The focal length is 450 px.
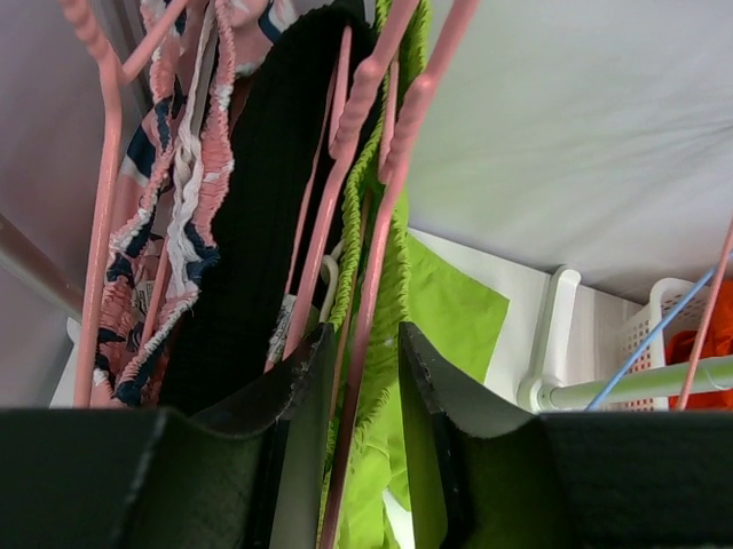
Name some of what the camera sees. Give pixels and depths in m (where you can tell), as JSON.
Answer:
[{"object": "green waistband", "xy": [395, 275]}, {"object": "pink hanger", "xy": [379, 237]}, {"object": "black shorts", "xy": [257, 228], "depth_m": 0.210}]

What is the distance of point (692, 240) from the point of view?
482mm

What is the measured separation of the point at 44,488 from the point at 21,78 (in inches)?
13.67

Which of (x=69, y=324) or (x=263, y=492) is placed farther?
(x=69, y=324)

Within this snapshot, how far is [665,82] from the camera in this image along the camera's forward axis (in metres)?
0.32

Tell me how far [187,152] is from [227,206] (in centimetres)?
3.4

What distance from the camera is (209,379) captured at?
0.19 metres

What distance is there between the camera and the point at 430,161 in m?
0.47

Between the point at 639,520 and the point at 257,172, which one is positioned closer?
the point at 639,520

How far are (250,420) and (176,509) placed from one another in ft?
0.11

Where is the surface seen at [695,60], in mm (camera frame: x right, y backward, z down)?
(225, -297, -155)

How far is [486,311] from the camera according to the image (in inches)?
22.17

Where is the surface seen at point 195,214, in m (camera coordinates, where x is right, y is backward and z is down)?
(-0.082, -0.211, -0.034)

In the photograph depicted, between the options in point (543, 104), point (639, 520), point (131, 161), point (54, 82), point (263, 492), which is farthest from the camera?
point (131, 161)

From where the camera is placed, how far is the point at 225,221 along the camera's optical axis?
0.21m

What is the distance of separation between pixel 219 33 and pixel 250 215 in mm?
82

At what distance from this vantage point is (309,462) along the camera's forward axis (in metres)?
0.09

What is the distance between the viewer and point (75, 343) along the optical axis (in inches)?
17.75
